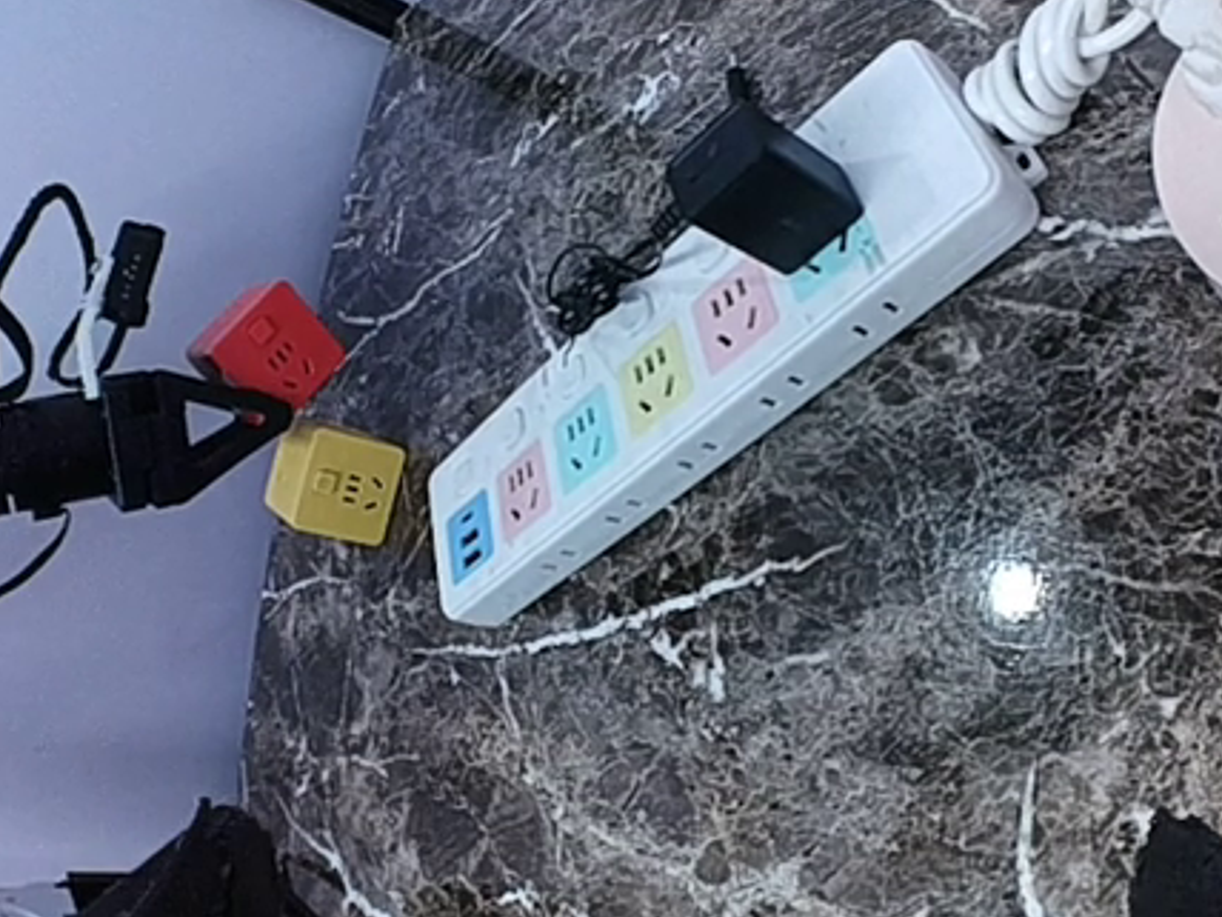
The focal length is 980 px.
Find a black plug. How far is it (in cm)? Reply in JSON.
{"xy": [755, 184], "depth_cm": 27.9}
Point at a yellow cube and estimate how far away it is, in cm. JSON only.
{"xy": [335, 478], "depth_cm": 51.5}
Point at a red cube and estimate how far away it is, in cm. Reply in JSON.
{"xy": [266, 347], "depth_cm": 48.2}
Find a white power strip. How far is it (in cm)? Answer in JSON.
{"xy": [715, 347], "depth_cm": 33.4}
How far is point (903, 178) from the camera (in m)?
0.292
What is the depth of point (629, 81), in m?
0.480
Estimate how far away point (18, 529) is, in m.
0.578
